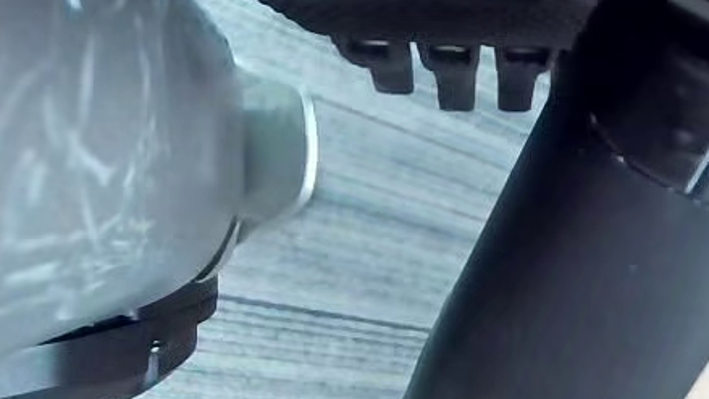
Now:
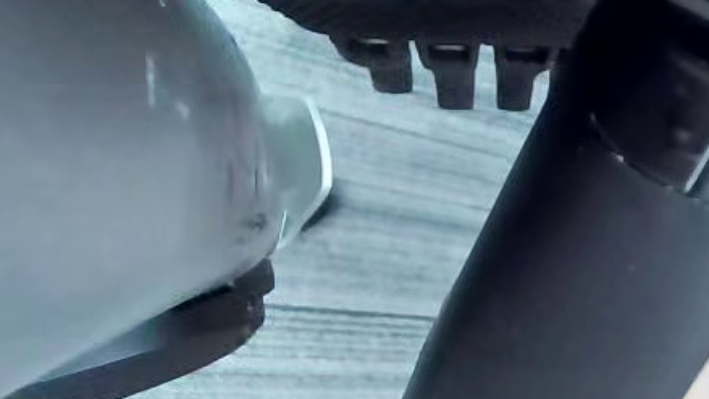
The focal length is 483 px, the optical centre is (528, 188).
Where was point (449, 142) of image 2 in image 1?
[436, 143]
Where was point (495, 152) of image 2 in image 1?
[481, 157]
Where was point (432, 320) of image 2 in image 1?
[398, 328]
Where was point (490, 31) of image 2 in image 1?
on the gripper
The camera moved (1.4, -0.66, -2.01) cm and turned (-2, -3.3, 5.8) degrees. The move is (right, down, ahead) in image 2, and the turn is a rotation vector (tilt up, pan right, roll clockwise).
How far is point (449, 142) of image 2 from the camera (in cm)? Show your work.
Same point in image 1: (436, 143)
Lens distortion: small
Without the rotation = (436, 143) rotated by (2, 3.3, -5.8) degrees = (459, 135)
Disparity in x = 459 - 449 = 10 px
Pixels from centre = 459 - 528 = -69 px
Depth = (focal length × move right - pixels from centre × move ahead) / disparity = (483 × 1.4 - (-69) × (-2.01)) / 10 = (676.2 - 138.69) / 10 = 537.51 / 10 = 53.8 cm
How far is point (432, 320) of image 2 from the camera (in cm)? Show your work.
Same point in image 1: (398, 328)
Lens distortion: small
Without the rotation = (398, 328) rotated by (2, 3.3, -5.8) degrees = (442, 319)
Disparity in x = 442 - 432 = 10 px
Pixels from centre = 442 - 528 = -86 px
Depth = (focal length × move right - pixels from centre × move ahead) / disparity = (483 × 1.4 - (-86) × (-2.01)) / 10 = (676.2 - 172.86) / 10 = 503.34 / 10 = 50.3 cm
